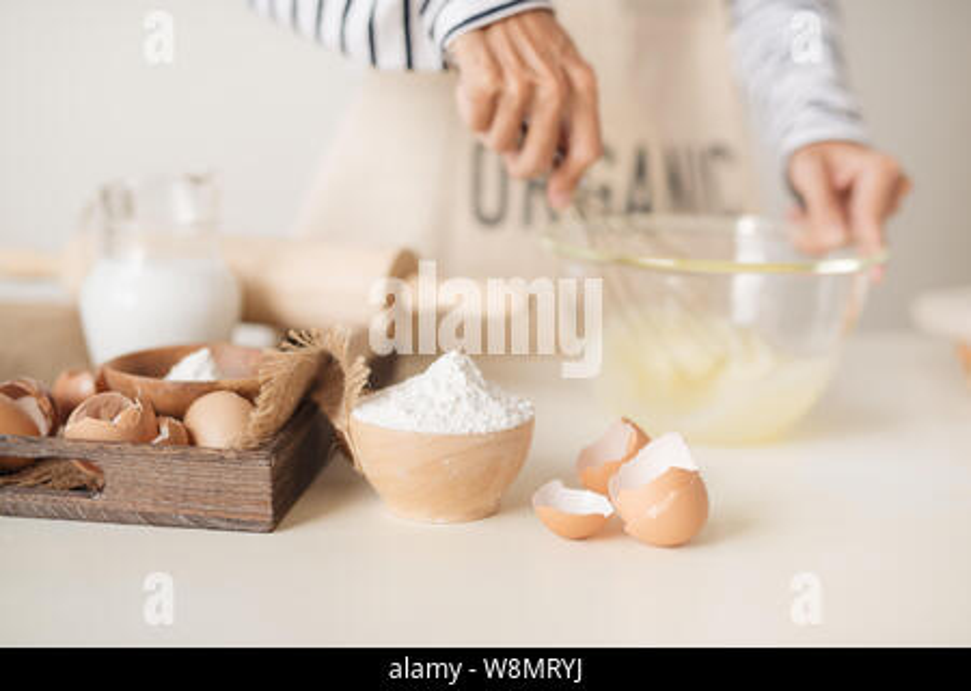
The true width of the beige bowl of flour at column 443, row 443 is ninety-one millimetres.
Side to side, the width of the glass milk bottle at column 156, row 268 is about one hundred thirteen millimetres.
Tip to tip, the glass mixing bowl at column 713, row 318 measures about one hundred ninety-four millimetres.
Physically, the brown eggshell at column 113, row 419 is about forty-six millimetres in length.
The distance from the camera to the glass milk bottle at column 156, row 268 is nine hundred seven millimetres.
